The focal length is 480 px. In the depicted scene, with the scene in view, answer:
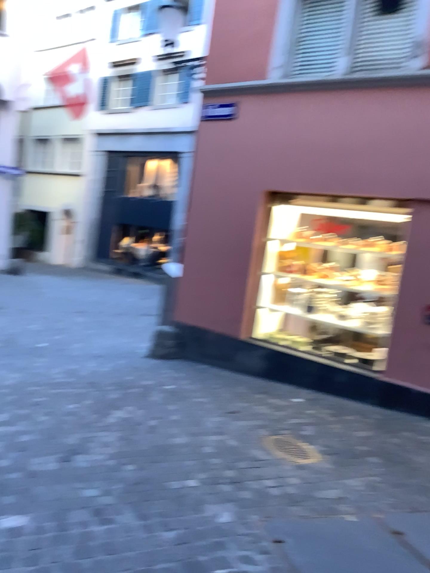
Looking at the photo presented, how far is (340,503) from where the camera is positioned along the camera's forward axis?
9.07 feet

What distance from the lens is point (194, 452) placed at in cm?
329

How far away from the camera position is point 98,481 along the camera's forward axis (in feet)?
8.93

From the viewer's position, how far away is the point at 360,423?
4344 millimetres

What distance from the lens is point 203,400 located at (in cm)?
454

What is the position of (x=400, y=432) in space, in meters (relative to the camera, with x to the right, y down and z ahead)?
(1.63, 1.33, 4.21)

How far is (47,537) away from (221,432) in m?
1.78

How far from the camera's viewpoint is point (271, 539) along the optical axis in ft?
7.64

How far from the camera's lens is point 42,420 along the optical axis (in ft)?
11.8

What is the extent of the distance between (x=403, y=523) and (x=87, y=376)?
3.32 m

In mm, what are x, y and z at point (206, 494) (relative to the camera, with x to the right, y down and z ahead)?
(-46, 1202, 2695)

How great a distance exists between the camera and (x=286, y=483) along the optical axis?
2.95m

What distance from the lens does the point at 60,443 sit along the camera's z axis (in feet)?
10.5

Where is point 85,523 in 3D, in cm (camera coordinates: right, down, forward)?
(-61, 116, 228)
